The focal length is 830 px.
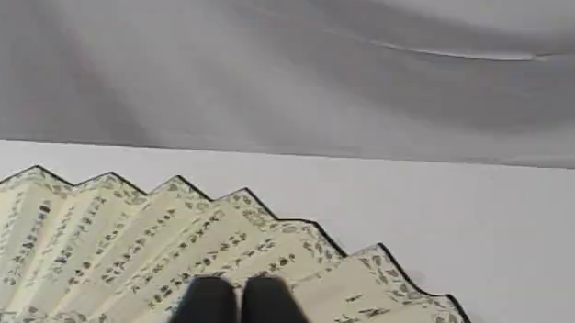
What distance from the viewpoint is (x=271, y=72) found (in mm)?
1529

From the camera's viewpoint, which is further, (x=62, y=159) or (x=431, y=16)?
(x=431, y=16)

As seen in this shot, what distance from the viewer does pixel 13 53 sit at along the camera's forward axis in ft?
4.80

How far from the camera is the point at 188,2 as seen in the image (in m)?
1.46

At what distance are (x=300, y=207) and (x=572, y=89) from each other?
110.8 centimetres

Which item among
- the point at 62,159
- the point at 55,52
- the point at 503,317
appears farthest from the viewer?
the point at 55,52

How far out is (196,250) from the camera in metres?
0.54

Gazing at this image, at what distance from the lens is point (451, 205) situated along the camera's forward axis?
65.0cm

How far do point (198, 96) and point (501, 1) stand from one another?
0.57 meters

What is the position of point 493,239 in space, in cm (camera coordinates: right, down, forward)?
(14.5, 5.5, 60.7)

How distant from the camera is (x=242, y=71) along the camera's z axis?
1.52 meters

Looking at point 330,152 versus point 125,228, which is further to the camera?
point 330,152

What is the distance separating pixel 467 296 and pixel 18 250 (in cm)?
28.5

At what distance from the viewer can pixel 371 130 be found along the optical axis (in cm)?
159.6

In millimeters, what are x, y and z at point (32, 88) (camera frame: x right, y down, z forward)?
(-462, -132, 1493)

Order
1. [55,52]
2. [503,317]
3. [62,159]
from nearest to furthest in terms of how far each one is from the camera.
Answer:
1. [503,317]
2. [62,159]
3. [55,52]

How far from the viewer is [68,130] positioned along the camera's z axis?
5.031ft

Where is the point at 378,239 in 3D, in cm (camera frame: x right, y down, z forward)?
(6.4, 5.5, 59.2)

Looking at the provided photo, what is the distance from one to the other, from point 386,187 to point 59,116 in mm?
992

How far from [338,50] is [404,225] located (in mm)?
941

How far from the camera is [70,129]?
1534mm

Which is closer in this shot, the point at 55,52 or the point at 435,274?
the point at 435,274

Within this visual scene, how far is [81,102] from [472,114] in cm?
73.0
